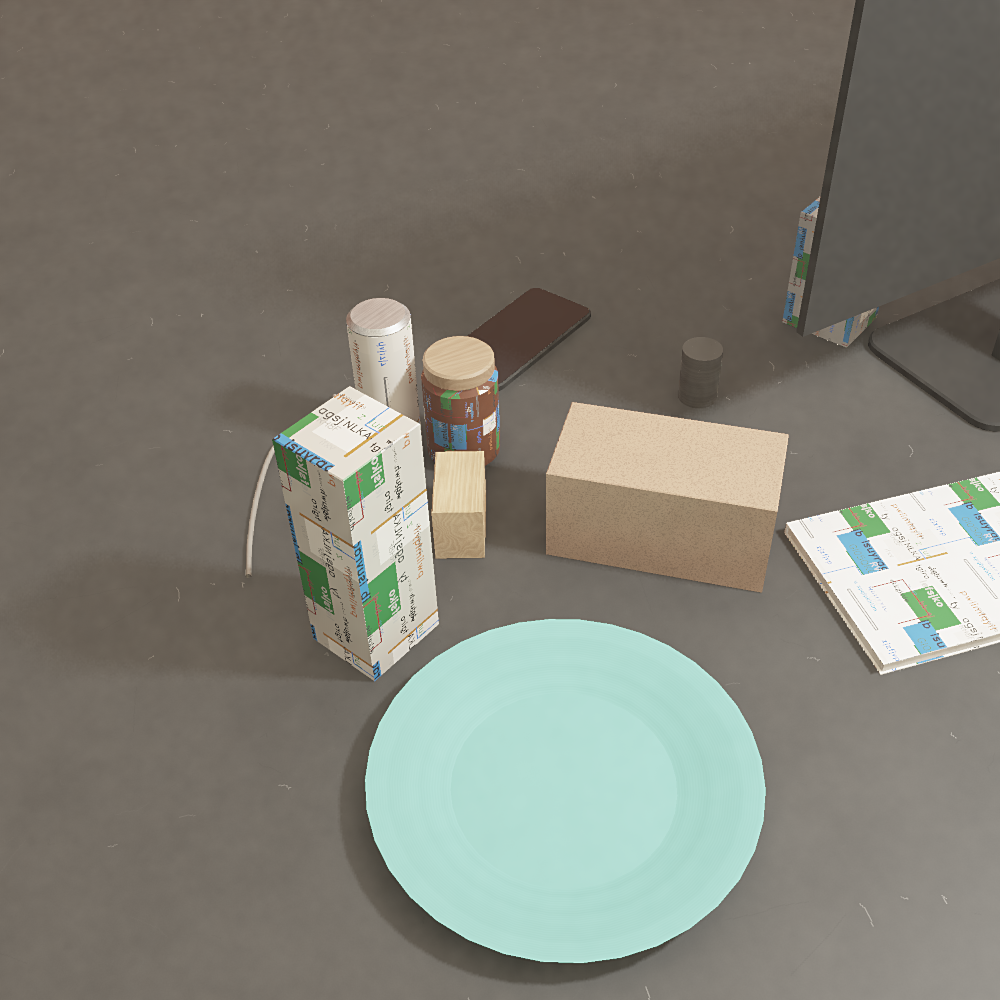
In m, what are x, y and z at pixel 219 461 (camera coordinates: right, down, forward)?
(-0.248, -0.034, 1.042)

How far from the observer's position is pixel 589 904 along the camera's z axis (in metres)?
0.72

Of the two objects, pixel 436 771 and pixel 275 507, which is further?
pixel 275 507

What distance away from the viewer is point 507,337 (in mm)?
1153

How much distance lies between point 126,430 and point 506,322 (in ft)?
1.24

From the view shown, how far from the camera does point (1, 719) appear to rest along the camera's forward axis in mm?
844

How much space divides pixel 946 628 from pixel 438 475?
0.40 m

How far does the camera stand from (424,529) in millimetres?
822

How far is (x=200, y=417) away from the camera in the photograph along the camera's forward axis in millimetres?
1088

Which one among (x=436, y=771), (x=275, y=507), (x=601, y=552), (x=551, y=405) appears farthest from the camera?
(x=551, y=405)

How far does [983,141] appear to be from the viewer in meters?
0.91

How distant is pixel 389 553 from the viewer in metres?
0.80

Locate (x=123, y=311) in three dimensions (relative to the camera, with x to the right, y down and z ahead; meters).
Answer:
(-0.390, -0.195, 1.217)

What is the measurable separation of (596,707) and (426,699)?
120mm

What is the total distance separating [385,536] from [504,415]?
31.9cm

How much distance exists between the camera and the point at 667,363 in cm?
112.9

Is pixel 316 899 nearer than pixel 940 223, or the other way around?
pixel 316 899
